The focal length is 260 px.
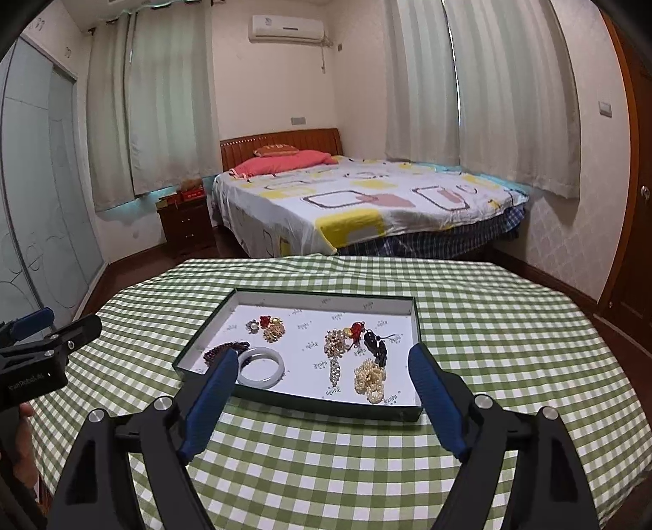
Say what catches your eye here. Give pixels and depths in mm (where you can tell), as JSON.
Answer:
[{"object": "shallow tray", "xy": [296, 400], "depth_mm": 258}, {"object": "pearl strand", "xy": [369, 380]}]

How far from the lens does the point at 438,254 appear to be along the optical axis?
96.4 centimetres

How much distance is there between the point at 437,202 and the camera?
0.996 m

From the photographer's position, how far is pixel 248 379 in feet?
0.998

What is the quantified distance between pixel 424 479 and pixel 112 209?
285.7cm

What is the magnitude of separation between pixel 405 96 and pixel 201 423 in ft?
7.652

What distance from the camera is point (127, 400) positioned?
267 mm

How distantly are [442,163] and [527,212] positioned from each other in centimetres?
72.5

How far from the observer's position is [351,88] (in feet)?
7.760

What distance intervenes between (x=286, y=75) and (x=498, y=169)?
2347 mm

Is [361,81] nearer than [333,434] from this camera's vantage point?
No

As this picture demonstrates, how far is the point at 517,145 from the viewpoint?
3.657 feet

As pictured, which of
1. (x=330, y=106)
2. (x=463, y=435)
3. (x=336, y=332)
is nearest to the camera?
(x=463, y=435)

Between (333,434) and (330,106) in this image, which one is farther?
(330,106)

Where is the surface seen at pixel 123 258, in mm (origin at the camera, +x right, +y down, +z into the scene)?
(-2059, -102, 2067)

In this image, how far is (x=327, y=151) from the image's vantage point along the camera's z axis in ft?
9.256

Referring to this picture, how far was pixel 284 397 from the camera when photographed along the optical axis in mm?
259

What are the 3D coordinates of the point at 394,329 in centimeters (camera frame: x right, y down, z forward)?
(10.7, 10.1, 39.0)
